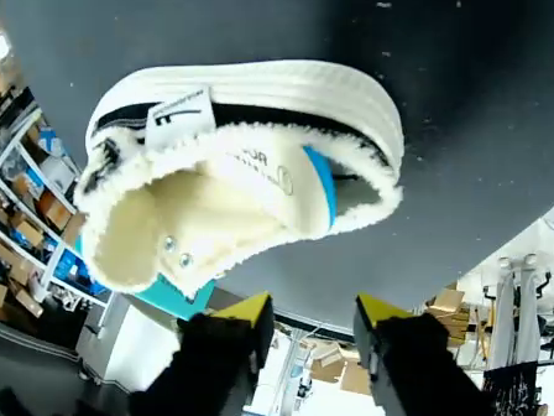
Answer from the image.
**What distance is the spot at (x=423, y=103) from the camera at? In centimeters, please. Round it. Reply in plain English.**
The distance between the lens and the spot at (x=423, y=103) is 10 centimetres.

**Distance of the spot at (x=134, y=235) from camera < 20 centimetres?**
Yes.

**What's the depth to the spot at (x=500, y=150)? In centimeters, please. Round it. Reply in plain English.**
The z-distance from the camera to the spot at (x=500, y=150) is 10 centimetres.

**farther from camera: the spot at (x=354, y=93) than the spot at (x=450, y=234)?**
No.

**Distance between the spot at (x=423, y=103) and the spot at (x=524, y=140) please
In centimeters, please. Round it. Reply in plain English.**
Straight-line distance, the spot at (x=423, y=103) to the spot at (x=524, y=140): 6 centimetres.

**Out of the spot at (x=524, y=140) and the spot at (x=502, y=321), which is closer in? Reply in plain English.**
In the comparison between the spot at (x=524, y=140) and the spot at (x=502, y=321), the closer to the camera is the spot at (x=524, y=140).

